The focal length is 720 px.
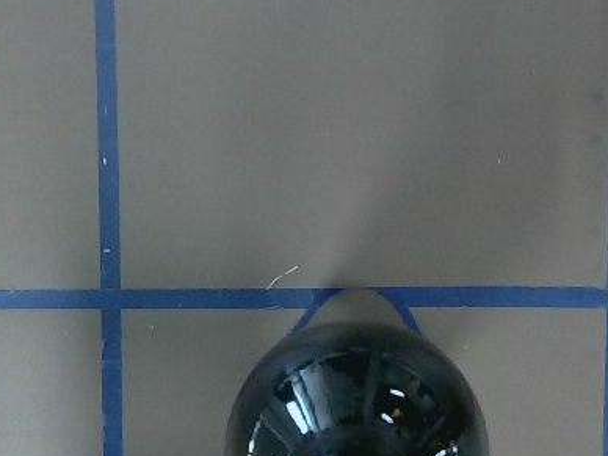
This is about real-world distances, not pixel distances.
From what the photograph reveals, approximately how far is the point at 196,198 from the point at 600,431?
8.82 inches

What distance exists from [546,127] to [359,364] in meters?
0.196

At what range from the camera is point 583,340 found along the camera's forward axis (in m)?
0.338

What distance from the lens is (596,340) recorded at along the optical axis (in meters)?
0.337

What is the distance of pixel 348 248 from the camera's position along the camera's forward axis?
0.348m

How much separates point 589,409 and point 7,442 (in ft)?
0.949

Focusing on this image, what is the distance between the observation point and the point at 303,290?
35.0 cm

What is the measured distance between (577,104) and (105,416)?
27.4 centimetres

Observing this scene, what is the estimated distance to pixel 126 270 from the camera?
0.359m

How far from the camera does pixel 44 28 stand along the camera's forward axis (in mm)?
362

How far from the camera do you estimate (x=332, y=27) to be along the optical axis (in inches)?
13.72

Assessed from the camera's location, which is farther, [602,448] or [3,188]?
[3,188]

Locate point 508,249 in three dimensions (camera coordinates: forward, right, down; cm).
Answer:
(34.1, 9.7, 1.0)

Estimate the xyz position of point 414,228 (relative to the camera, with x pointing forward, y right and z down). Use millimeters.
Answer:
(345, 53, 0)

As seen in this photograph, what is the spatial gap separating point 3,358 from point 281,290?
145 mm

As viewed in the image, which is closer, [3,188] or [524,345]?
[524,345]

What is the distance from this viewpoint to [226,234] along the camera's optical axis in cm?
35.4

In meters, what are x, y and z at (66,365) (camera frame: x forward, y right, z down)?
(0.362, -0.119, 0.069)

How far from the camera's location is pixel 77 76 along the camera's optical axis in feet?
1.182

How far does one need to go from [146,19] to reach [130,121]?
49mm
